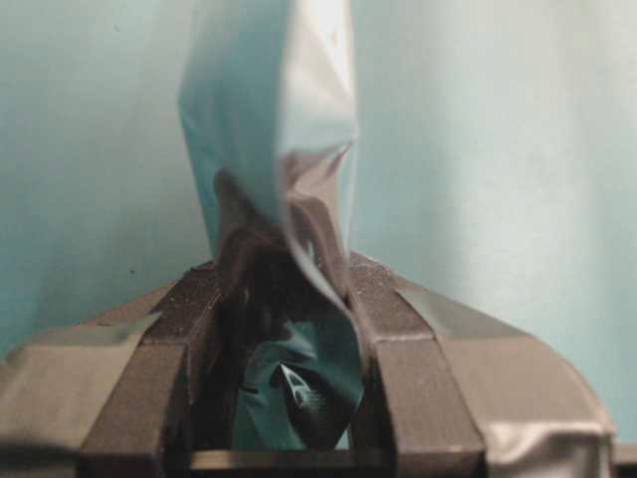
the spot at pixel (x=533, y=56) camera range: 19.3 cm.
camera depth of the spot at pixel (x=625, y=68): 19.4 cm.
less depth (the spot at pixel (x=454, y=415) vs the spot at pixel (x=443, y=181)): The spot at pixel (x=454, y=415).
